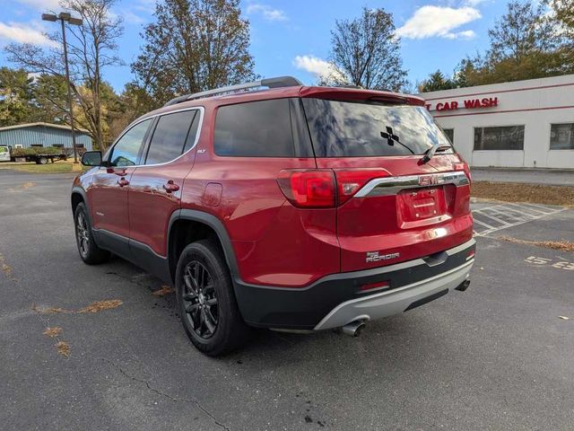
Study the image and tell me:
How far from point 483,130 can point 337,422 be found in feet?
82.9

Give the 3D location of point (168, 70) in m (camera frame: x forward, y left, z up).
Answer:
(24.11, 6.80, 8.29)

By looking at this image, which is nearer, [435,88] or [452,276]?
[452,276]

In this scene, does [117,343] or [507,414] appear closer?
[507,414]

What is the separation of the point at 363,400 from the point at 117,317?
7.86 feet

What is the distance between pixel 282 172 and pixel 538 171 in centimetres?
2227

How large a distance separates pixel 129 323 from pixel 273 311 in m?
1.76

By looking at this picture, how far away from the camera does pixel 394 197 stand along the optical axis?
2617 mm

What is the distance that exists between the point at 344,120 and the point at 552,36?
138 feet

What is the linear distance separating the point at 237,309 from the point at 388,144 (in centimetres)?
151

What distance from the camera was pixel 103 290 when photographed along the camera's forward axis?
15.0ft

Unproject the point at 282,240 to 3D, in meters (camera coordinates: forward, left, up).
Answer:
(2.51, 0.03, -0.15)

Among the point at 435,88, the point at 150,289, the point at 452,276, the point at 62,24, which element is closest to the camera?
the point at 452,276

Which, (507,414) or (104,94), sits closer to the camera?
(507,414)

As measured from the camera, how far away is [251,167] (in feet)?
8.84

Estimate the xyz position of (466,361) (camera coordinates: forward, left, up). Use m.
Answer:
(3.04, -1.30, -1.05)

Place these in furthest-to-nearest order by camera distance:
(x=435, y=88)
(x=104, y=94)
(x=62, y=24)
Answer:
(x=104, y=94) → (x=435, y=88) → (x=62, y=24)

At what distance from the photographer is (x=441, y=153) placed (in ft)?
10.3

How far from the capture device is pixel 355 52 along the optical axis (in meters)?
31.4

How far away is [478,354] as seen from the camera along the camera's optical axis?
314 centimetres

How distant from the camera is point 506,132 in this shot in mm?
23453

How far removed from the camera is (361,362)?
9.99 ft

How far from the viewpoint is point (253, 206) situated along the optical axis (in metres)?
2.60
